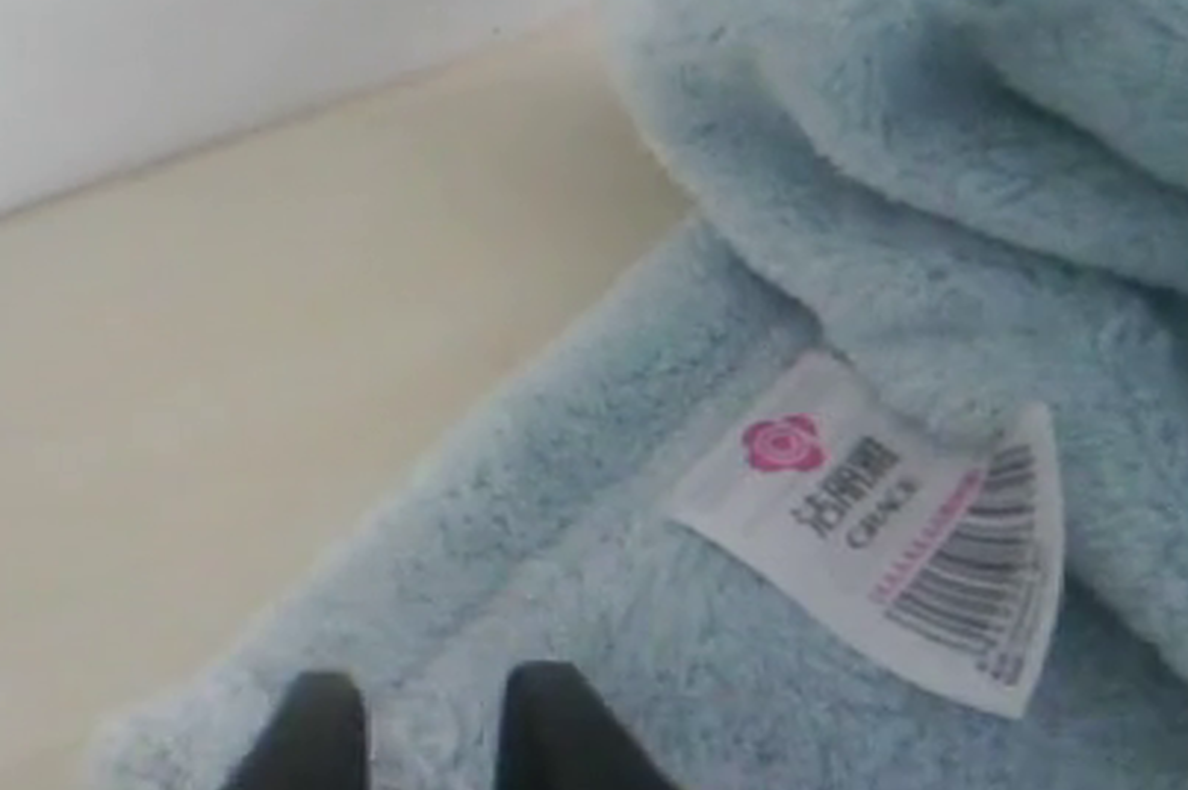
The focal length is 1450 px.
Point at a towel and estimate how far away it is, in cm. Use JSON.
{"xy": [1009, 92], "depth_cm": 13.4}
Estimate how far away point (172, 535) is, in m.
0.170
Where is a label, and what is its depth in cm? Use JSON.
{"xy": [918, 546], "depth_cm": 15.0}
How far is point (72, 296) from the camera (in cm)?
19.4
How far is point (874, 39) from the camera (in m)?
0.130
